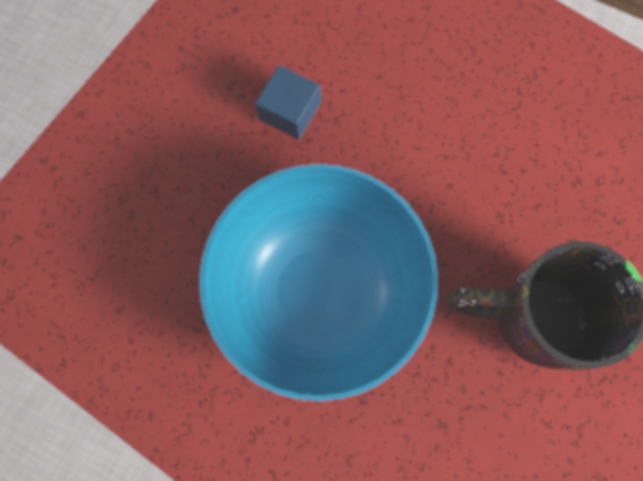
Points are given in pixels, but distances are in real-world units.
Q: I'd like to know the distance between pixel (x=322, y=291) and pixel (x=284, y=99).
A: 0.13 m
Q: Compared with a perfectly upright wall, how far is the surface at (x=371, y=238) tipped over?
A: 44 deg
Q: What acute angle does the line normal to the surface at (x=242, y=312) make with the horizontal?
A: 40 deg
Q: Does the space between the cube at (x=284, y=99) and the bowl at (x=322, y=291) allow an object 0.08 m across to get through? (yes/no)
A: No
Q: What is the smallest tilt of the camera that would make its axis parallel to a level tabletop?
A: 77 deg
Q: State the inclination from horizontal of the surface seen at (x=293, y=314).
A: 1 deg
